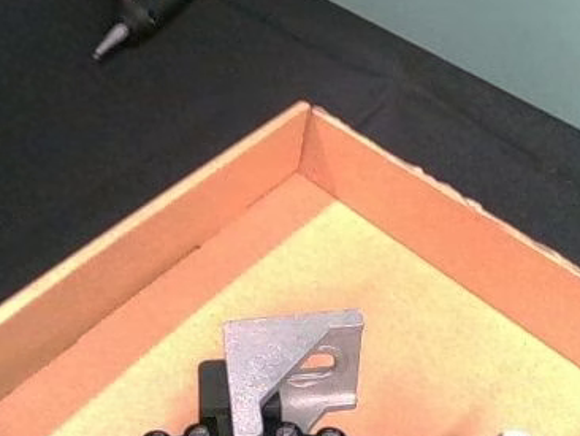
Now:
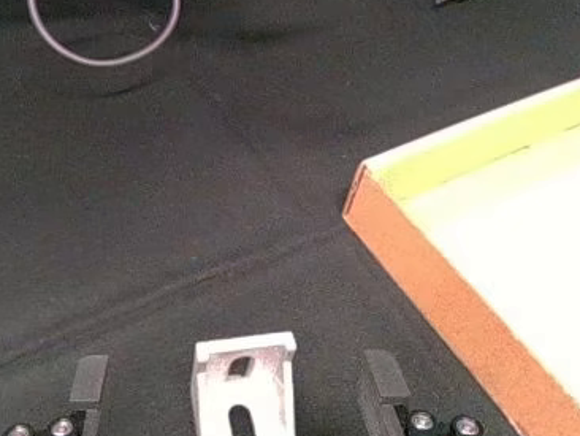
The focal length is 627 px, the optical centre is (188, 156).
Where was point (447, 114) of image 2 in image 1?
[94, 224]
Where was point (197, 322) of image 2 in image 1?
out of view
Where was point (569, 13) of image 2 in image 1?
[267, 30]
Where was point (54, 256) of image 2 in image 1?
out of view
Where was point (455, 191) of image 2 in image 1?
[86, 356]
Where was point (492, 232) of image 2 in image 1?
[131, 416]
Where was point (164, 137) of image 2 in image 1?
out of view
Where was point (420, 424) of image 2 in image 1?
on the gripper
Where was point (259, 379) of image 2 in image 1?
out of view
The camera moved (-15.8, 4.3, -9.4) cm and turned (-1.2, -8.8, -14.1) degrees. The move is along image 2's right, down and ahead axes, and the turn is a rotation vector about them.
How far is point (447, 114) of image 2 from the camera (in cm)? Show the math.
Match in image 1: (94, 224)
Lens distortion: small
With the camera's turn undone = (94, 224) rotated by (1.2, 8.8, 14.1) degrees = (178, 197)
Shift in x = 178 − 447 = -269 px
Pixels from centre = 178 − 188 = -10 px
Depth = (focal length × move right − pixels from centre × move ahead) / shift = (627 × (-15.8) − (-10) × (-9.4)) / (-269) = (-9906.6 − 94) / (-269) = -10000.6 / (-269) = 37.2 cm
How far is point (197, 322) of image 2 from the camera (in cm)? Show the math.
Match in image 1: out of view, so can't triangulate
Depth ≈ 26.6 cm
